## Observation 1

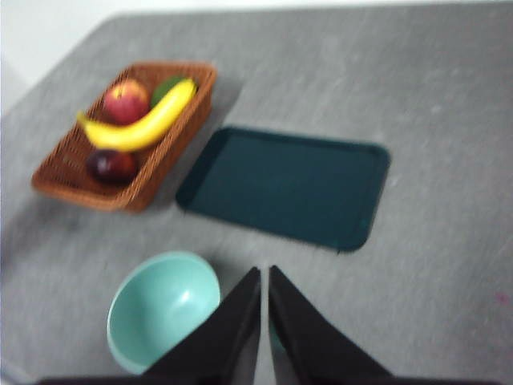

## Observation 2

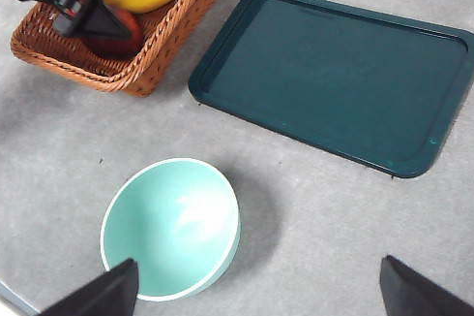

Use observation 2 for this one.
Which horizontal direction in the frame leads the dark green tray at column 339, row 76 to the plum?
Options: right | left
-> left
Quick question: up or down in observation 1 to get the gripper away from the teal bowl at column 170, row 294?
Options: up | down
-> up
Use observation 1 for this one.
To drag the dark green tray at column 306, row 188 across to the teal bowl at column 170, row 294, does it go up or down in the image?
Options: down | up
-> down
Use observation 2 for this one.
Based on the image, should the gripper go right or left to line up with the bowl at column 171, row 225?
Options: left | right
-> left
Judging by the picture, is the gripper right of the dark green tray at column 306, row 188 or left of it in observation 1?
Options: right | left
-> left
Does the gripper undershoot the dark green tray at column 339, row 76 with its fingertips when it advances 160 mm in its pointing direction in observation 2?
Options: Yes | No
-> Yes
